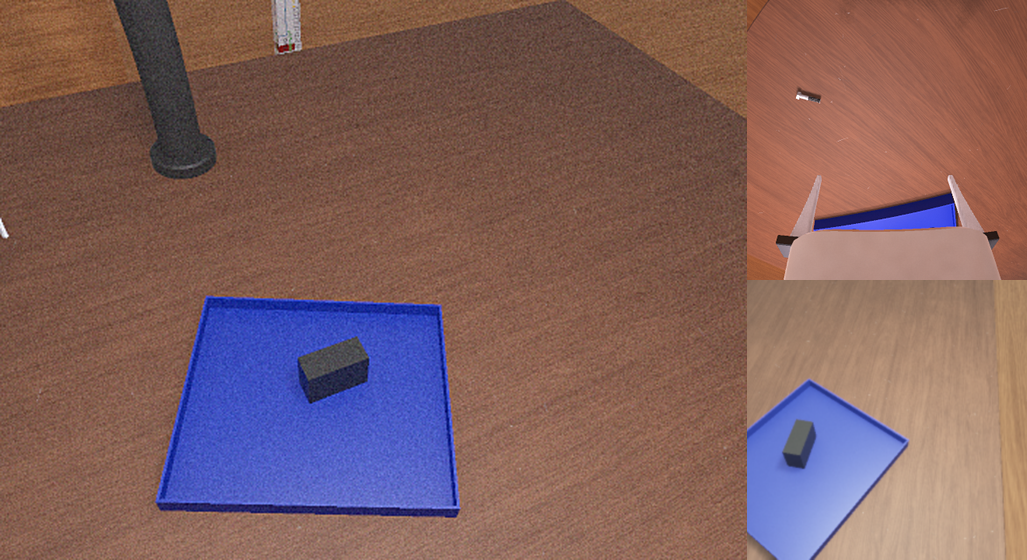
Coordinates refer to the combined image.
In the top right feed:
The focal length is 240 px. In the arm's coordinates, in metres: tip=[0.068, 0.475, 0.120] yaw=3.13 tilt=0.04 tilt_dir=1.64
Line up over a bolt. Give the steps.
Bolt: pixel (807, 97)
Where the gripper would land: (880, 96)
Error right in the picture ≈ -0.077 m
Error up in the picture ≈ 0.002 m
Picture right, in the arm's axes = (cos(yaw), sin(yaw)) = (cos(3.13), sin(3.13)) = (-1.000, 0.012)
Picture up, in the arm's axes = (-sin(yaw), cos(yaw)) = (-0.012, -1.000)
Move = error right * picture right + error up * picture up = -0.077 * (-1.000, 0.012) + 0.002 * (-0.012, -1.000) = (0.077, -0.003) m
Goal = tip + move = (0.068, 0.475) + (0.077, -0.003) = (0.145, 0.472) m
Distance to move = sqrt(0.077^2 + (-0.003)^2) = 0.077 m
Lined up already (within 0.02 m)? 0.077 >= 0.02, so no
